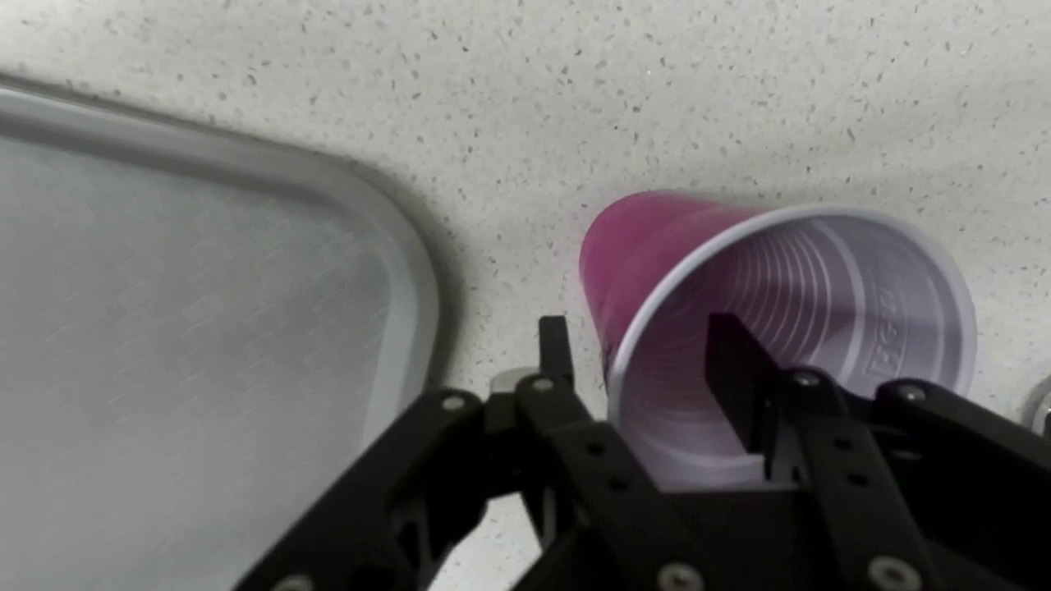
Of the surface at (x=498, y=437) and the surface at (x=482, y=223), the surface at (x=482, y=223) is lower.
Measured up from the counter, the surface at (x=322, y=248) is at 0 mm.
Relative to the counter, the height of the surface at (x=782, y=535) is 173 mm.
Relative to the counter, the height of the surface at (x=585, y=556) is 173 mm.
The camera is 237 mm above the counter.
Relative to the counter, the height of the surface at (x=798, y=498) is 166 mm.
